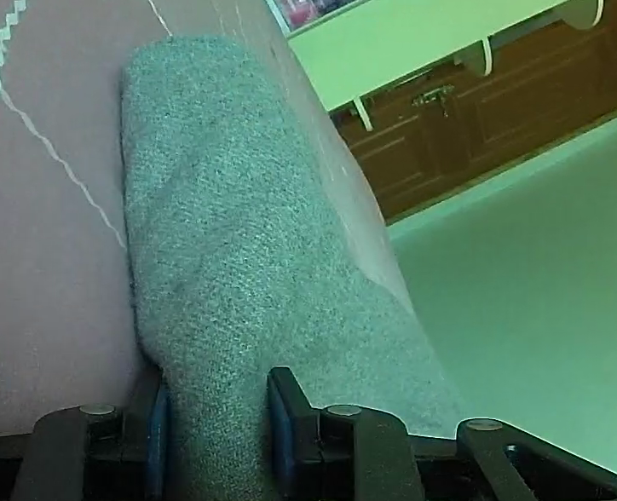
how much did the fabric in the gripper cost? i can't tell what it cost from a photo.
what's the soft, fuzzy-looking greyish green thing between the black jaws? a piece of folded fabric
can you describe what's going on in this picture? a black gripper is at a greyish green piece of fabric lying on a pinkish surface with pale stitched lines, with brown wooden panels and a green area off to the right.
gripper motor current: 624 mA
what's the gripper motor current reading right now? the gripper motor current is 624 mA.
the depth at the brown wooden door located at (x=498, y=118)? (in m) about 2.90 m
